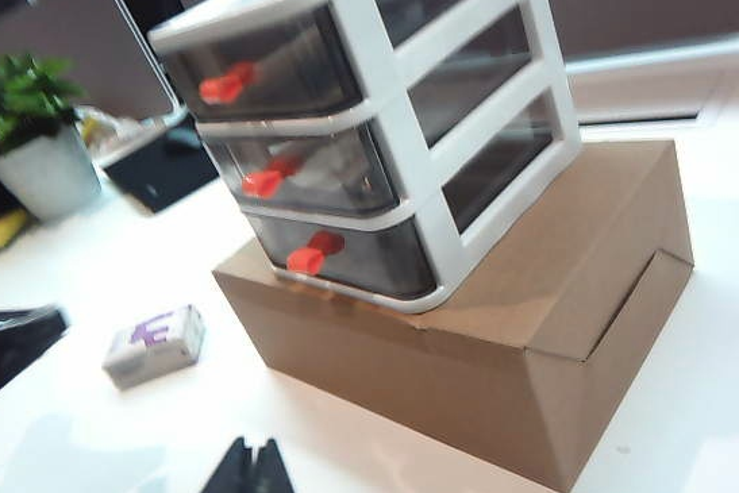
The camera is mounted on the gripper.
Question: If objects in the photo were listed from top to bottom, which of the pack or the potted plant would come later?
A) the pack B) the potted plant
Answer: A

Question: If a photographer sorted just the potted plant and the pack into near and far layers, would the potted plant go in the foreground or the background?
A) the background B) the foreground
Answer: A

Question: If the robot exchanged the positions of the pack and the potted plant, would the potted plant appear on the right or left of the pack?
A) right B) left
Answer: A

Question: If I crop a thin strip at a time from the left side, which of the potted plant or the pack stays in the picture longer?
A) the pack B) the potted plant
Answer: A

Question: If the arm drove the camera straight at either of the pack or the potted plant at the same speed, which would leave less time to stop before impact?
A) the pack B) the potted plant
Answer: A

